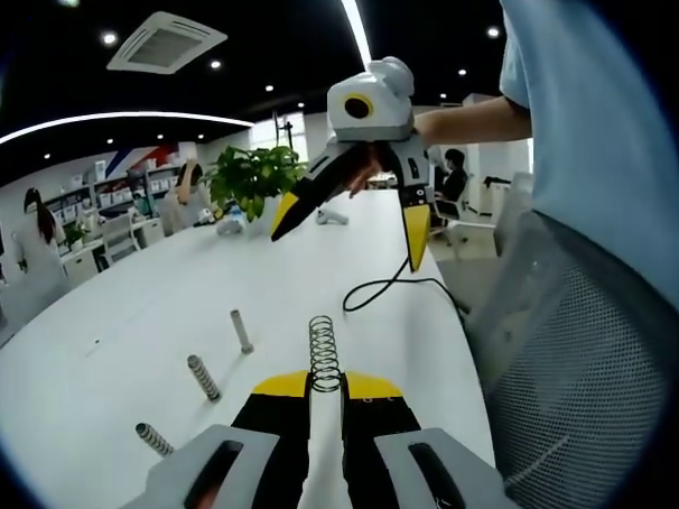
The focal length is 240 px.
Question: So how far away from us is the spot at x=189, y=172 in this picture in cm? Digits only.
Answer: 144.0

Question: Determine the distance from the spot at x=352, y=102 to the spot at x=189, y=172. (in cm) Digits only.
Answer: 176.0

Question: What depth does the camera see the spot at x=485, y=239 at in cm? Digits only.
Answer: 273.8

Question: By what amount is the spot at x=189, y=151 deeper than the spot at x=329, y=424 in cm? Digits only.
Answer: 514.7

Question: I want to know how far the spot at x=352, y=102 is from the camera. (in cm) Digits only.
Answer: 17.9

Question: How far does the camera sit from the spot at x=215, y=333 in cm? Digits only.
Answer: 29.4

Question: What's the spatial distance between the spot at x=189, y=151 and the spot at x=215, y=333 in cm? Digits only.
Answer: 715.0

